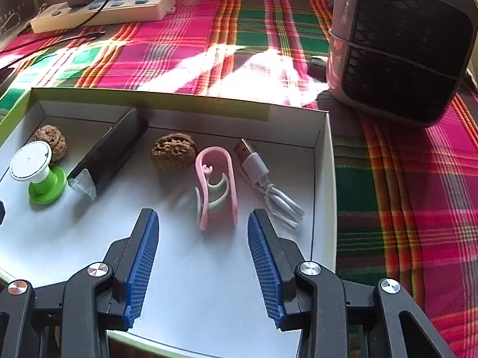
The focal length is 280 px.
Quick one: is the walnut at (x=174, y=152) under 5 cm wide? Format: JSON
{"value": true}
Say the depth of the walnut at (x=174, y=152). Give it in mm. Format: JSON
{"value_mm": 165}
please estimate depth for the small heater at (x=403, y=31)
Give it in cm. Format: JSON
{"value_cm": 13.7}
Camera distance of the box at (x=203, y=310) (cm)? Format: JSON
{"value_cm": 12.4}
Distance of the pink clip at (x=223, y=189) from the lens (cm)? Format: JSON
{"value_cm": 16.3}
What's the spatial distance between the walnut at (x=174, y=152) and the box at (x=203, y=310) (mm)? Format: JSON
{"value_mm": 92}
